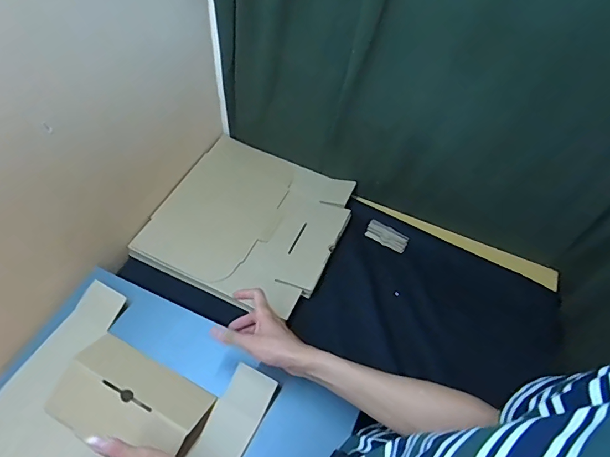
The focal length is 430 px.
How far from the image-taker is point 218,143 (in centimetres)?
96.8

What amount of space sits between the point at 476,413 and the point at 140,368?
466 mm

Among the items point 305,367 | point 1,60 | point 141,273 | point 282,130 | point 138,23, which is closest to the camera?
point 305,367

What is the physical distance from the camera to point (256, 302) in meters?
0.663

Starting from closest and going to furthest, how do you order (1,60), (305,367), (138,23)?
(305,367), (1,60), (138,23)

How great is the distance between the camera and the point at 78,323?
0.679 meters

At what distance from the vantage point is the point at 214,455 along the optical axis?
59.4 cm

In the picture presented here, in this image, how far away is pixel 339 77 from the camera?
74.2cm

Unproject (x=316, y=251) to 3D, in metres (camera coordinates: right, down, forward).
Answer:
(0.024, 0.046, 0.848)

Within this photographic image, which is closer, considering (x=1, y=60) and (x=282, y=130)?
(x=1, y=60)

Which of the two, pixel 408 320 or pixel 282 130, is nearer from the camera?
pixel 408 320

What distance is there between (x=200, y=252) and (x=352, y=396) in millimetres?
412

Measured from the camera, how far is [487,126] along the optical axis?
2.227ft

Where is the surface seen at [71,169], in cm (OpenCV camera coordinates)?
(-42.1, -10.7, 76.8)

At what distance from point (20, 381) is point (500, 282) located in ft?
2.820

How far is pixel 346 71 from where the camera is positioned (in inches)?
28.45

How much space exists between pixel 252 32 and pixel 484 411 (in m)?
0.658

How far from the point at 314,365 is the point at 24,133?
23.56 inches

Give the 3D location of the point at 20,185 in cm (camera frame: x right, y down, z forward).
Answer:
(-46.5, -7.1, 69.5)

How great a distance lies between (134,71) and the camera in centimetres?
80.0

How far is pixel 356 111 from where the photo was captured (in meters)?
0.793

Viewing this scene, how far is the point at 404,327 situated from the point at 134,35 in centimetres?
72.8

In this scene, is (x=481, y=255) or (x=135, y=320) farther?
(x=481, y=255)
